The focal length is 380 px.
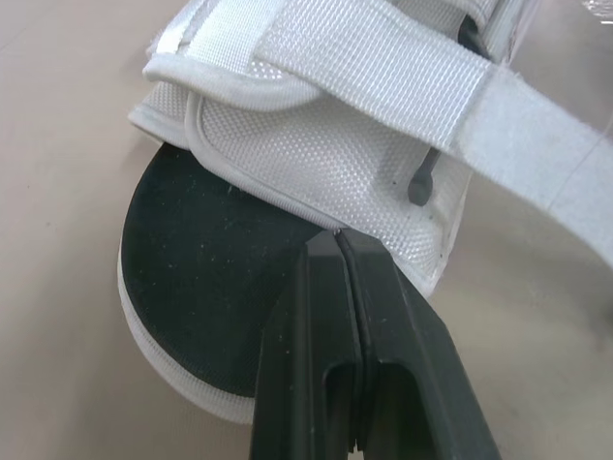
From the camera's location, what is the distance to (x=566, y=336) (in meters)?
0.108

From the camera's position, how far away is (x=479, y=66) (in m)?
0.087

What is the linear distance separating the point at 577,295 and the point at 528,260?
1.7 cm

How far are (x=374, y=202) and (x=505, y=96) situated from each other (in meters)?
0.039

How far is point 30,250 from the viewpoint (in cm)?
13.2

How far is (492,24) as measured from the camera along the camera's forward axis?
10.4 centimetres

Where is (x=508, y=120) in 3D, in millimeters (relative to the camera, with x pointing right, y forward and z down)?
(46, 86, -25)

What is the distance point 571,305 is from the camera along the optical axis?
0.113 metres

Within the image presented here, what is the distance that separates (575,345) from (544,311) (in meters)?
0.011

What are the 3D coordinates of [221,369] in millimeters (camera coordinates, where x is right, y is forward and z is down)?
(-19, 87, 32)

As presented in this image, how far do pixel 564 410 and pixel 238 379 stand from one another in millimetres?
83

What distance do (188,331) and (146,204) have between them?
1.50 inches

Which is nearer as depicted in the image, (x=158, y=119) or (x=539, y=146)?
(x=539, y=146)

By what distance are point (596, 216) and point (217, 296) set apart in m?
0.092

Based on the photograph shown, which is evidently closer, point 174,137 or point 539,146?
point 539,146

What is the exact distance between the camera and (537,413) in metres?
0.097

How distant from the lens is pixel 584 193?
0.086m

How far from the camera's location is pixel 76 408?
0.101 m

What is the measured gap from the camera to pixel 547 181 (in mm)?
86

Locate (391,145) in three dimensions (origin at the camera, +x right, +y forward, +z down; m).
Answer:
(0.022, 0.100, -0.022)
